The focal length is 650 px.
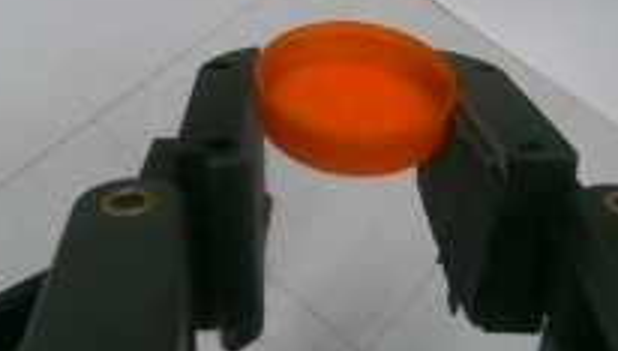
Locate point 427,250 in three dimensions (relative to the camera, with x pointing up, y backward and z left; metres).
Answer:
(-0.018, -0.160, -0.029)

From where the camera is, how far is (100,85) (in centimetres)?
17.8

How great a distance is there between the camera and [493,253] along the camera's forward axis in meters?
0.087

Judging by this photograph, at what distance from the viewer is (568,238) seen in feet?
0.267

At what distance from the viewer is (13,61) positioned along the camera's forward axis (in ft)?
0.592

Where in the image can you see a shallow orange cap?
[355, 94]

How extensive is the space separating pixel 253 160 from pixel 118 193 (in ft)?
0.056

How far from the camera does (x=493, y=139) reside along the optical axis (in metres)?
0.086

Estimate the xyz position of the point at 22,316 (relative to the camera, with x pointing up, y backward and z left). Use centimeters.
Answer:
(-1.6, -7.5, 3.3)

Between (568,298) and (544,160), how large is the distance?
0.018 metres

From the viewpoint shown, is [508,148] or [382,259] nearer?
[508,148]

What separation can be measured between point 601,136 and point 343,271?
3.38 inches

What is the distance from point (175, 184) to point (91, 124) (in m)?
0.098

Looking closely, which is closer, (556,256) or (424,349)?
(556,256)

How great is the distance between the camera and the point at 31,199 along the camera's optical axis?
0.158m

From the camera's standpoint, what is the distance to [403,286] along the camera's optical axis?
154 millimetres

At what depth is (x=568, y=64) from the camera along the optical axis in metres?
0.196

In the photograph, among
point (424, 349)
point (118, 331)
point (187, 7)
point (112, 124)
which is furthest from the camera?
point (187, 7)
